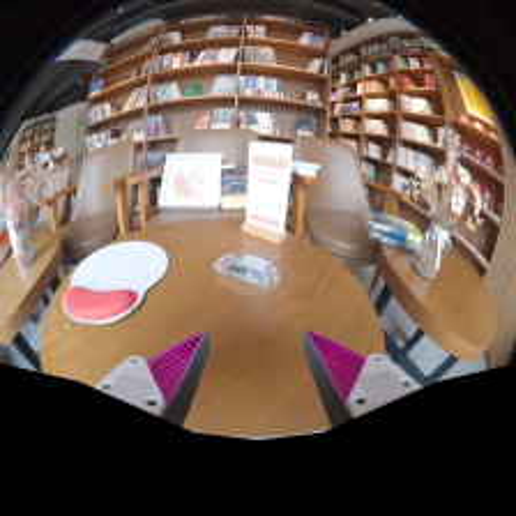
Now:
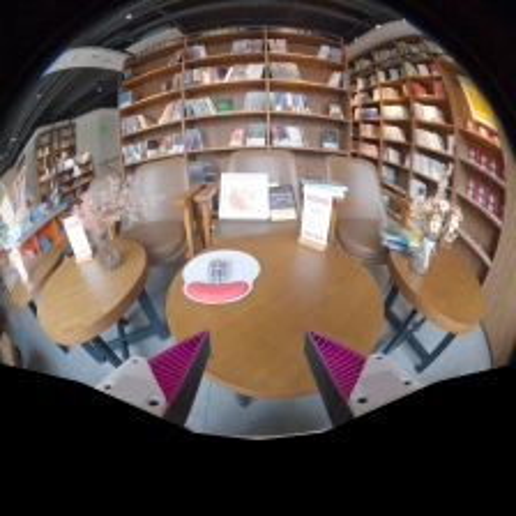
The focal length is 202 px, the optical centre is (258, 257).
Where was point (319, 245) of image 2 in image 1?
[272, 234]
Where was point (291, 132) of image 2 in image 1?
[261, 118]
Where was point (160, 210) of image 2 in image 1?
[103, 200]
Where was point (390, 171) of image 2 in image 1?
[370, 167]
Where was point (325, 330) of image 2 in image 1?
[261, 404]
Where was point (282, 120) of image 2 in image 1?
[252, 106]
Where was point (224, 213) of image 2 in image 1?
[166, 200]
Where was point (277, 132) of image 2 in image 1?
[245, 118]
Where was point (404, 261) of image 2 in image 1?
[404, 260]
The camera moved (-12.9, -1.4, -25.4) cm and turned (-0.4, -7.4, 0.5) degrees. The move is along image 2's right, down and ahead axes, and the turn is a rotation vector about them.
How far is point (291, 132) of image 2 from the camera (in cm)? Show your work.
Match in image 1: (261, 118)
Lens distortion: too large to triangulate
Depth ≈ 177.2 cm
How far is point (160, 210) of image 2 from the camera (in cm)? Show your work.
Match in image 1: (103, 200)
Lens distortion: too large to triangulate
Depth ≈ 124.1 cm
